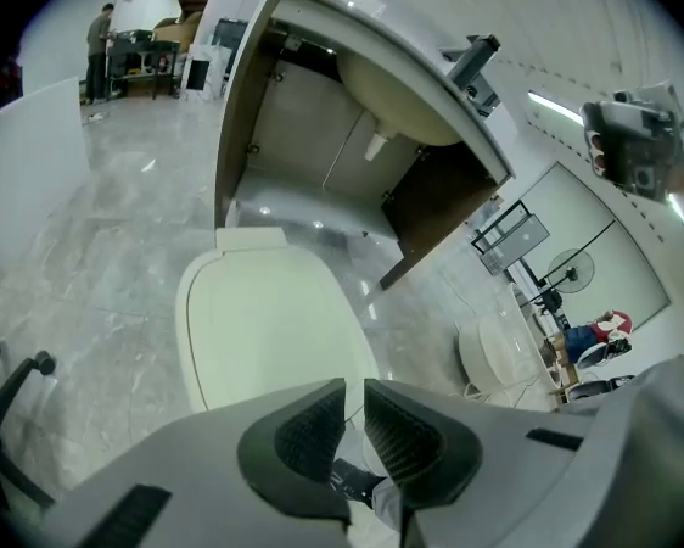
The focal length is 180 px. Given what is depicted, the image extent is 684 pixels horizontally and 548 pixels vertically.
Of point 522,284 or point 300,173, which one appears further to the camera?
point 522,284

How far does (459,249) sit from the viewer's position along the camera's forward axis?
2073 millimetres

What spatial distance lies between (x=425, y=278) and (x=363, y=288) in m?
0.587

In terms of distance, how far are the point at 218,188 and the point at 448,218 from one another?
0.750 meters

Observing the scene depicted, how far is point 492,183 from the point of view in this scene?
482 mm

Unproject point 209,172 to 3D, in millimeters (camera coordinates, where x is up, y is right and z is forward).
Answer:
(610, -784, 901)

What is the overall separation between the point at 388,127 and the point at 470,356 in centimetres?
103.1

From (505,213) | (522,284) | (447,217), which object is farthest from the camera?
(522,284)

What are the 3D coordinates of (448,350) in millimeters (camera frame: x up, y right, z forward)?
(-425, 598, 880)

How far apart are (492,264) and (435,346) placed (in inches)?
90.45

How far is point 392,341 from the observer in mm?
759

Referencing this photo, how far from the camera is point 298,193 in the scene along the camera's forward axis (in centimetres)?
73.2

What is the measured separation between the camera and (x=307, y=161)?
74.9 centimetres

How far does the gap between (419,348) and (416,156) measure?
38.06 inches

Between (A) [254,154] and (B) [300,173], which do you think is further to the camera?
(B) [300,173]

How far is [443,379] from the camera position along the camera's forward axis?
74.2 centimetres

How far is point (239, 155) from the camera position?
0.472 m

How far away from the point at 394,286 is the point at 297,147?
83.3 centimetres

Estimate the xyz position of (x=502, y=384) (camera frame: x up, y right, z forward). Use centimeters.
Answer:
(-53.9, 79.0, 62.2)

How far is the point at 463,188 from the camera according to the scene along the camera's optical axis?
1.927 ft

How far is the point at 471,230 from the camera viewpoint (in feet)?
11.029

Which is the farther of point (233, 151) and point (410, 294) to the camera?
point (410, 294)

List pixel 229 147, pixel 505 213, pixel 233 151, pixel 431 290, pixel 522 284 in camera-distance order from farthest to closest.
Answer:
pixel 522 284 > pixel 505 213 > pixel 431 290 > pixel 233 151 > pixel 229 147
